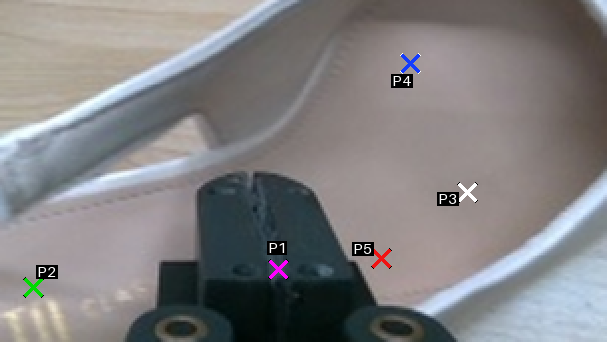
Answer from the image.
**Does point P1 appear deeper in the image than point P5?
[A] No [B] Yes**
[A] No

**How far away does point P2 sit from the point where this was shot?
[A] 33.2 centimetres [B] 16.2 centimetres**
[B] 16.2 centimetres

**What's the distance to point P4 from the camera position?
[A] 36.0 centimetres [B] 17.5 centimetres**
[B] 17.5 centimetres

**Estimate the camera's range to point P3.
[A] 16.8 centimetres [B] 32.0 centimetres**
[A] 16.8 centimetres

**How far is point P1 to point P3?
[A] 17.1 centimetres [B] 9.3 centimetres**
[B] 9.3 centimetres

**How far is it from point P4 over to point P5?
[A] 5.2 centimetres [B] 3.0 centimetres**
[A] 5.2 centimetres

